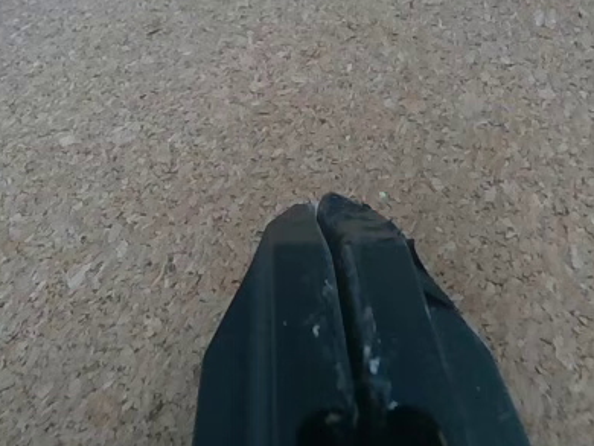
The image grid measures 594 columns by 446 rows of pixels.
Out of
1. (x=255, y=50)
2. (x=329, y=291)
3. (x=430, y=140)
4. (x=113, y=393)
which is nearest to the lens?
(x=329, y=291)

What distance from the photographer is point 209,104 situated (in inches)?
5.17

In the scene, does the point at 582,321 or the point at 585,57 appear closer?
the point at 582,321

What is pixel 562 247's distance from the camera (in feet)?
0.342

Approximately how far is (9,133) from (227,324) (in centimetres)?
8.7

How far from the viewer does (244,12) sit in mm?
151

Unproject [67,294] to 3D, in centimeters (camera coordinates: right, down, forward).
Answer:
(-4.1, 1.3, 10.7)

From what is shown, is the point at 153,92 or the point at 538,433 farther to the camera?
the point at 153,92

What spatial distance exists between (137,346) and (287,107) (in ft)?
0.194

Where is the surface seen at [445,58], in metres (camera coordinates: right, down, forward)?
(0.033, -0.037, 0.134)

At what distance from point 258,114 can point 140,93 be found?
2.9cm

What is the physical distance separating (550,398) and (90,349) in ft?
0.237

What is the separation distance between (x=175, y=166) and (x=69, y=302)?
0.034m

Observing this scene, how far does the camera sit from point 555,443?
0.087m

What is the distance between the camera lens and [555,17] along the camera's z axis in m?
0.139

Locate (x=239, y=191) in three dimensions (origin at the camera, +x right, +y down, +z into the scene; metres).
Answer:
(-0.011, -0.006, 0.117)

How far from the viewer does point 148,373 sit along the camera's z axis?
0.098 meters

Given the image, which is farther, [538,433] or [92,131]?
[92,131]

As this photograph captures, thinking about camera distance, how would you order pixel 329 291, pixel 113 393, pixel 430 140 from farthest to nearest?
1. pixel 430 140
2. pixel 113 393
3. pixel 329 291

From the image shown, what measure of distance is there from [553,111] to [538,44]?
0.022 metres

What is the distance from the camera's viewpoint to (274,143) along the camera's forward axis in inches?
4.84

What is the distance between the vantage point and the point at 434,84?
0.424 feet

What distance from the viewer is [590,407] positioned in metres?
0.089
